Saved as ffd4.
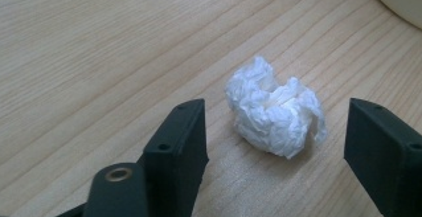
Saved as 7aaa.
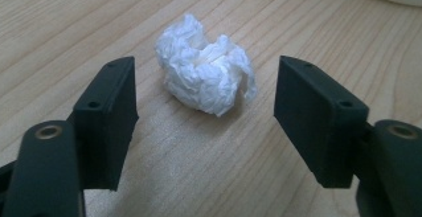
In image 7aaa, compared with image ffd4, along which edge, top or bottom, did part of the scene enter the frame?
bottom
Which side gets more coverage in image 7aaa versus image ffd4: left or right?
right
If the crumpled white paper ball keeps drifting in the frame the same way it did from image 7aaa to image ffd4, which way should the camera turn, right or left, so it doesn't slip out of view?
right
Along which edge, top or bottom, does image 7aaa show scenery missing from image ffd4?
bottom
